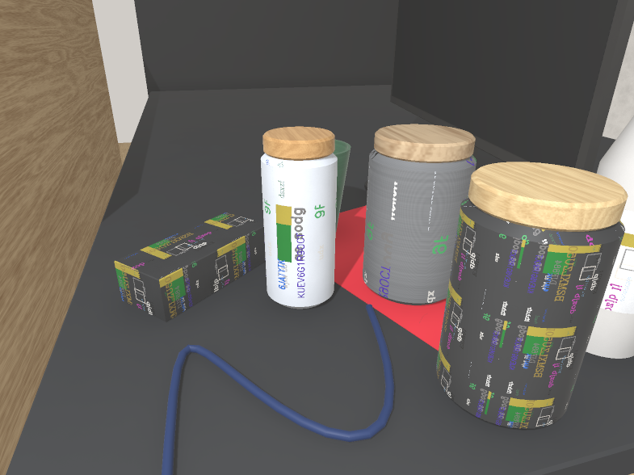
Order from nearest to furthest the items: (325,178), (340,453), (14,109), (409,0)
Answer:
(340,453)
(325,178)
(409,0)
(14,109)

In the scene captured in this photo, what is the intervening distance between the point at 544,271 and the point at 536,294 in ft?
0.05

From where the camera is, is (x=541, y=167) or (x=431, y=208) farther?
(x=431, y=208)

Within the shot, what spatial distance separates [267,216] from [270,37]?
1.64 m

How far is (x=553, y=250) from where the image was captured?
219 mm

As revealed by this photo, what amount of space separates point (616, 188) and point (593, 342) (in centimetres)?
15.5

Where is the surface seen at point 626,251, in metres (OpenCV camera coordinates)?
(0.209, 0.010, 0.303)

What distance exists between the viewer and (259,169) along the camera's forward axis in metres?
0.79

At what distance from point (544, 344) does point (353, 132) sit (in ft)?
2.92

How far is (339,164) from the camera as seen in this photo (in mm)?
481

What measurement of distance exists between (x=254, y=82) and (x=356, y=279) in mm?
1593

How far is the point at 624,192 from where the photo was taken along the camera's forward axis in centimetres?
22.8

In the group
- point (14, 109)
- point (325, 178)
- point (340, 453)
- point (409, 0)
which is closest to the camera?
point (340, 453)

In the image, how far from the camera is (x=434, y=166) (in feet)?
1.12

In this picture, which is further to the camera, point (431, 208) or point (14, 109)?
point (14, 109)

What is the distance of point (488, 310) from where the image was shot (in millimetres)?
248

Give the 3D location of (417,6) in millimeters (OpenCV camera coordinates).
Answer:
(146, -335, 649)

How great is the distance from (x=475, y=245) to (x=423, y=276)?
0.449 feet

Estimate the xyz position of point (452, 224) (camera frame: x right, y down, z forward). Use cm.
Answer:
(11.1, -1.0, 36.5)

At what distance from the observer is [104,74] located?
5.510 ft

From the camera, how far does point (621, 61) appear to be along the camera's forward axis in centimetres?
30.2

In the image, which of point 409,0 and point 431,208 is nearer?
point 431,208

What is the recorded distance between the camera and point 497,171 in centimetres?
26.0
